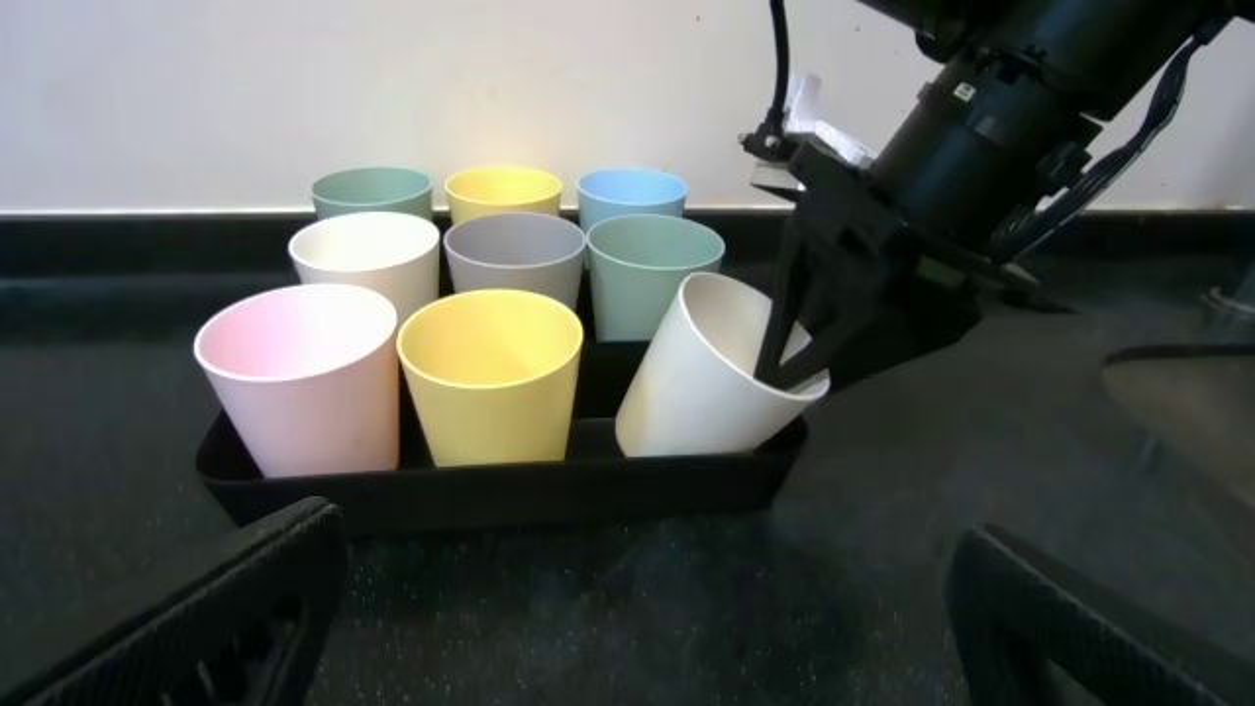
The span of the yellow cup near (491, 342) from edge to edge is 2.5in.
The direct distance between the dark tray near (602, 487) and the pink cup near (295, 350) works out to 5.8in.
